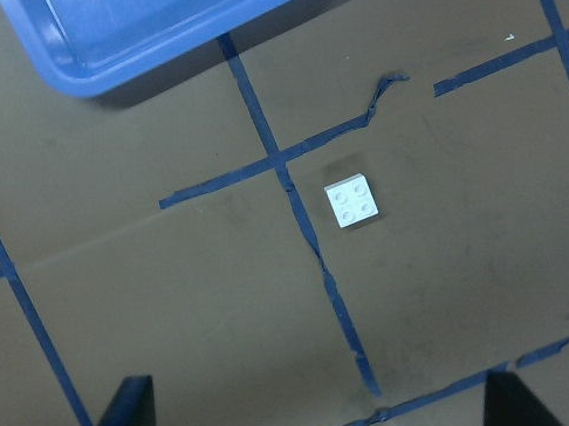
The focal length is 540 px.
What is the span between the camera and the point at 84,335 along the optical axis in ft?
1.506

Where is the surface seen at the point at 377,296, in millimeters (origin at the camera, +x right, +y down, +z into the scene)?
(77, 69, 454)

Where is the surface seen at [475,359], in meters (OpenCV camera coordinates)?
(0.160, 0.123, 0.464)

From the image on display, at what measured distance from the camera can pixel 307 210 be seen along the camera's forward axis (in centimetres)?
44.0

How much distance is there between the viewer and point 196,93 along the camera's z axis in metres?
0.423

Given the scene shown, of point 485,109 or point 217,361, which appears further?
point 217,361

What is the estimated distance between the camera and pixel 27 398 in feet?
1.540

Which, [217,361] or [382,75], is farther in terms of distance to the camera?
[217,361]

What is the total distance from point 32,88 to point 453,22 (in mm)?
332

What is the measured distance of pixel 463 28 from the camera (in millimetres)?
415

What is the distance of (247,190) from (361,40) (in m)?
0.147

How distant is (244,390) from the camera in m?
0.468

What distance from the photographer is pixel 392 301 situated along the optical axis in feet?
1.491

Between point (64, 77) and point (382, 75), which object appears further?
point (382, 75)

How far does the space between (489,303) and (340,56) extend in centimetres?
23.6

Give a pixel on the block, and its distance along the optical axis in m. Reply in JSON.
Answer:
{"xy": [352, 203], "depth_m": 0.425}

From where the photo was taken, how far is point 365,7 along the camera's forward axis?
1.351ft

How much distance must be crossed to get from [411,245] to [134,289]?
23.1 cm
